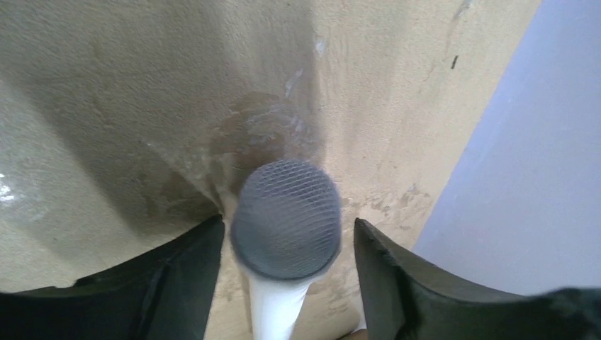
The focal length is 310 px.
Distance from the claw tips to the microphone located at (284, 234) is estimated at 3.0 centimeters.
